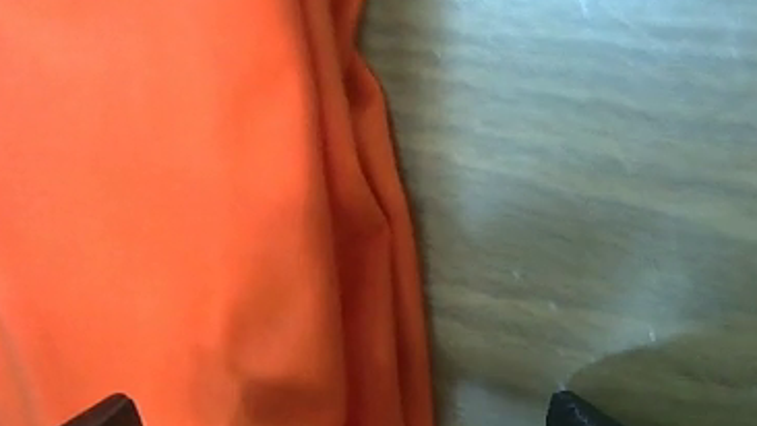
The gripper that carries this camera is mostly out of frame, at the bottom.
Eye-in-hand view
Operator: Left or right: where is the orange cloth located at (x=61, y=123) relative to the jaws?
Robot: left
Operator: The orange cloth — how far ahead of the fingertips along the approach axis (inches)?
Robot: 2.7
